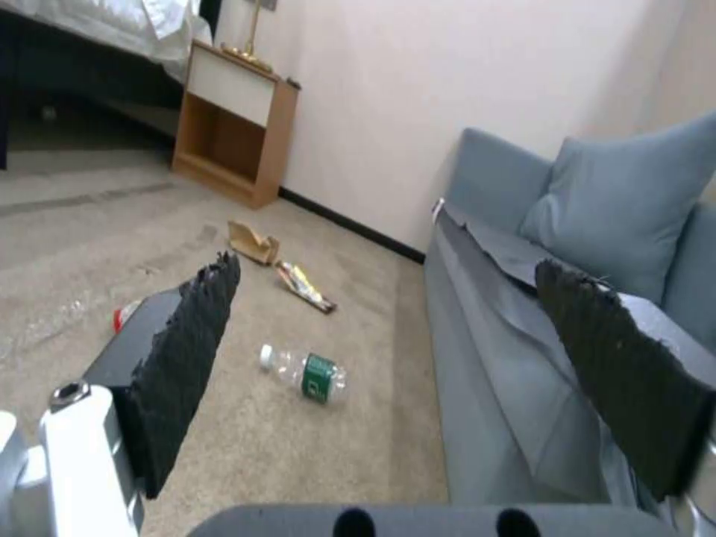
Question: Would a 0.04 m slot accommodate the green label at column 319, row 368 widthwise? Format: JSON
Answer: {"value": false}

